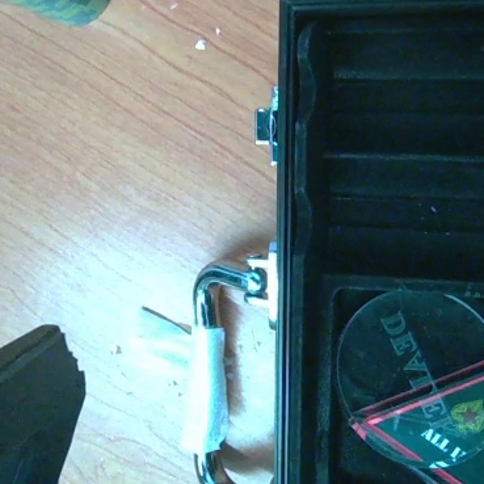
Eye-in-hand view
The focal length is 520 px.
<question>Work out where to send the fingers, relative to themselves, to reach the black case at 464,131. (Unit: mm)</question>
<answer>60 mm right, then 4 mm up, then 104 mm forward</answer>
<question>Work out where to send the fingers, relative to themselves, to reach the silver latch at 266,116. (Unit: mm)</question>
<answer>11 mm left, then 11 mm up, then 98 mm forward</answer>
